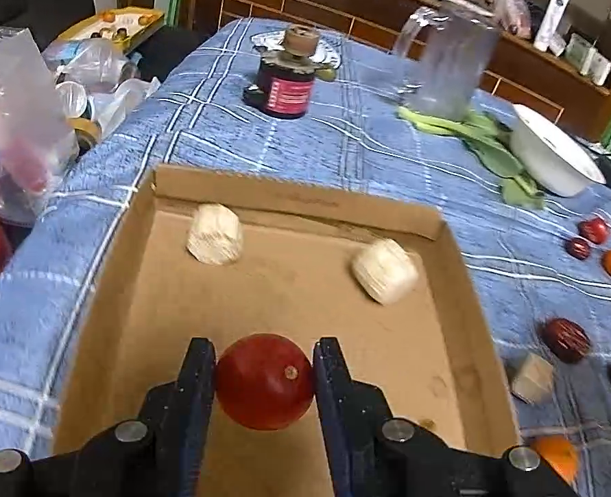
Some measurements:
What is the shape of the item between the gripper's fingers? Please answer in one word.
Round
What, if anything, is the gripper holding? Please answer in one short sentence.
The gripper is holding a red tomato.
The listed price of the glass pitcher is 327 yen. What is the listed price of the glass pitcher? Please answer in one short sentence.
The listed price is 327 yen.
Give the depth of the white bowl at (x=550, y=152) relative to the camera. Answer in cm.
about 40.5 cm
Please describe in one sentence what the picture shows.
A black gripper holds a red tomato over a shallow cardboard box containing pale chunks, on a table covered with a blue cloth and surrounded by various food items and containers.
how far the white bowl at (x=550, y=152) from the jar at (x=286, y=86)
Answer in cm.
about 29.7 cm
